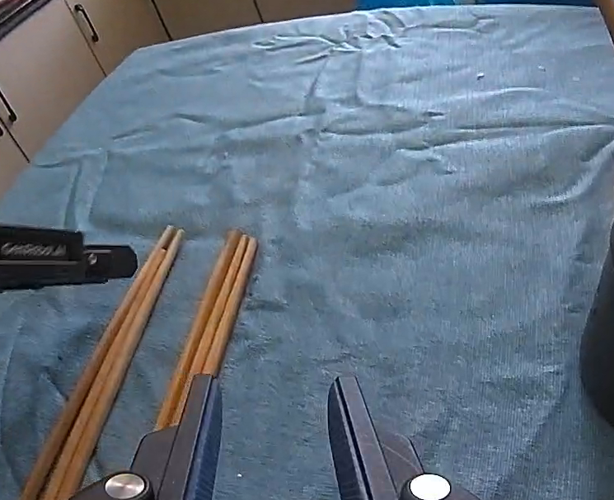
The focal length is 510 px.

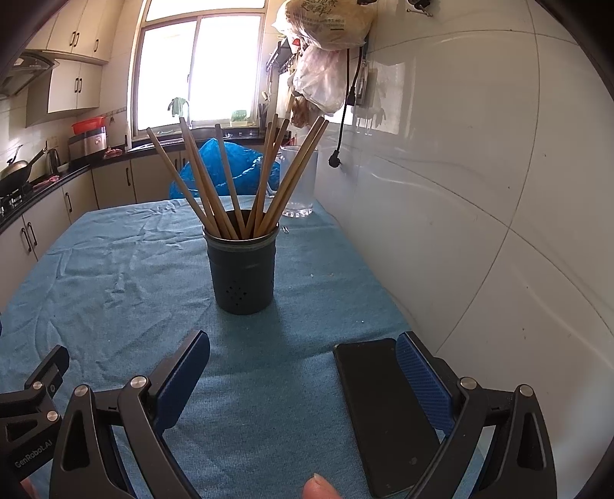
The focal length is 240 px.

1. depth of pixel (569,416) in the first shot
7.0 inches
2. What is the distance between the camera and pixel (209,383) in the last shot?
7.4 inches
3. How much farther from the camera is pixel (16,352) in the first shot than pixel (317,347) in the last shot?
1.6 inches
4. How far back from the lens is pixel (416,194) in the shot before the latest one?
11.2 inches
